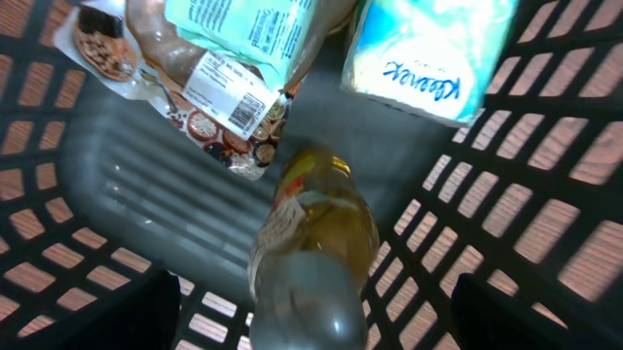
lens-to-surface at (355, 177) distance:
24cm.
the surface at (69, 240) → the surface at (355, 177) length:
20cm.
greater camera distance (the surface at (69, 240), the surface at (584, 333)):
The surface at (69, 240).
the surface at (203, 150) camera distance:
23cm.
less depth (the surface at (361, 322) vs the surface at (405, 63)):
The surface at (361, 322).
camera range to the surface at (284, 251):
10cm.
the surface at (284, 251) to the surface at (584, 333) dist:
10cm.
